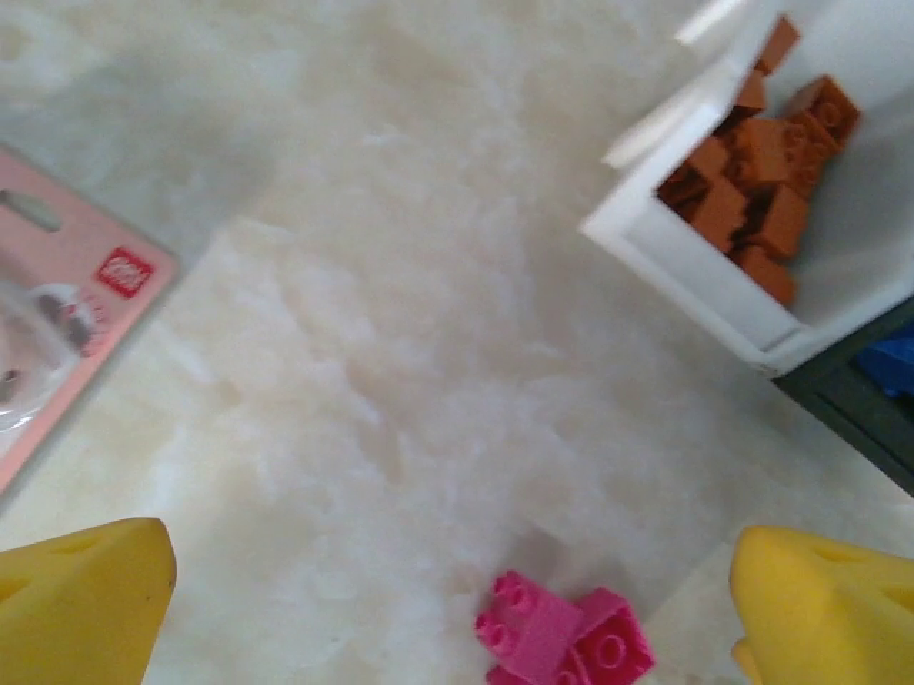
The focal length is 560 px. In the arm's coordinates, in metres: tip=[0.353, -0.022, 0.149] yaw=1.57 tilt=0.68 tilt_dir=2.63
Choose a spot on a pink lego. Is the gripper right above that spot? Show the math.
Pink lego: at (529, 627)
Going straight down, the gripper lands at: (321, 475)
Offset right in the image ≈ 0.073 m
Offset up in the image ≈ -0.055 m
Image right, in the arm's axes = (cos(yaw), sin(yaw)) = (cos(1.57), sin(1.57)) = (0.001, 1.000)
Image up, in the arm's axes = (-sin(yaw), cos(yaw)) = (-1.000, 0.001)
Move = offset right · image right + offset up · image up = 0.073 · (0.001, 1.000) + (-0.055) · (-1.000, 0.001) = (0.055, 0.073) m
Goal = tip + move = (0.353, -0.022) + (0.055, 0.073) = (0.408, 0.051) m
Length of the move = √(0.055² + 0.073²) = 0.091 m
Lined up (within 0.02 m)? 0.091 ≥ 0.02, so no
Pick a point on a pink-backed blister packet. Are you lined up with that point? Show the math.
Pink-backed blister packet: at (80, 277)
Going straight down, the gripper lands at: (321, 475)
Offset right in the image ≈ -0.087 m
Offset up in the image ≈ 0.071 m
Image right, in the arm's axes = (cos(yaw), sin(yaw)) = (cos(1.57), sin(1.57)) = (0.001, 1.000)
Image up, in the arm's axes = (-sin(yaw), cos(yaw)) = (-1.000, 0.001)
Move = offset right · image right + offset up · image up = -0.087 · (0.001, 1.000) + 0.071 · (-1.000, 0.001) = (-0.071, -0.087) m
Goal = tip + move = (0.353, -0.022) + (-0.071, -0.087) = (0.282, -0.109) m
Length of the move = √((-0.071)² + (-0.087)²) = 0.112 m
Lined up (within 0.02 m)? 0.112 ≥ 0.02, so no
